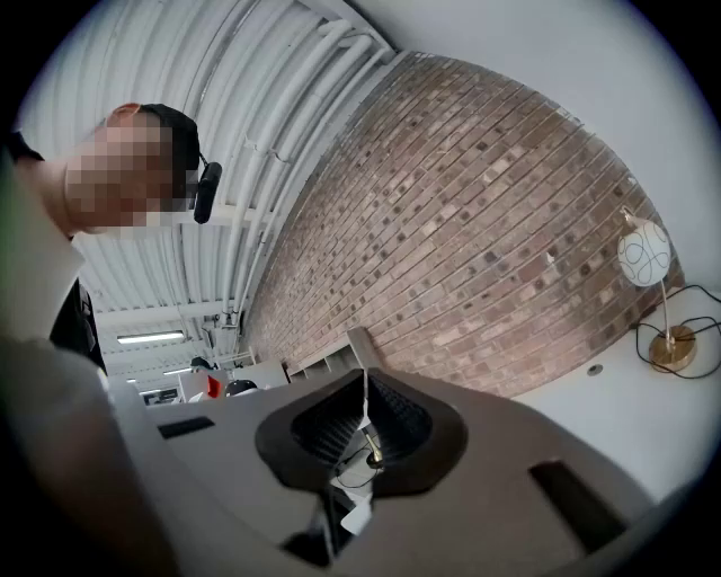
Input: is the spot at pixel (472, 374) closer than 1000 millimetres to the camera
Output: yes
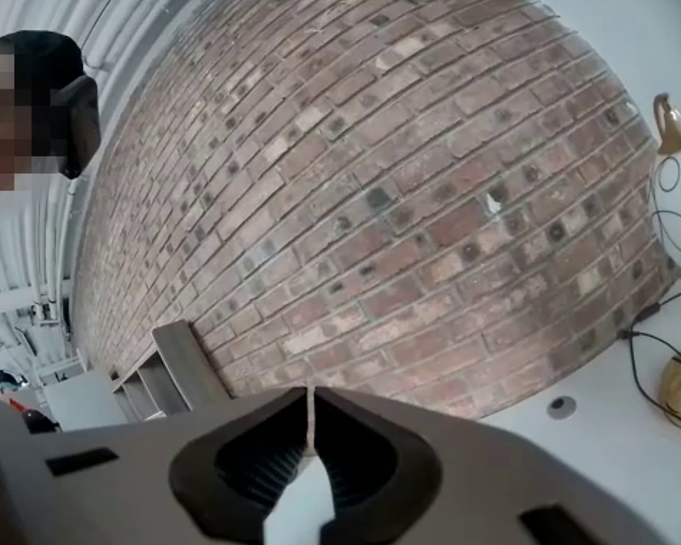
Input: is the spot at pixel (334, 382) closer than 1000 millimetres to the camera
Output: yes
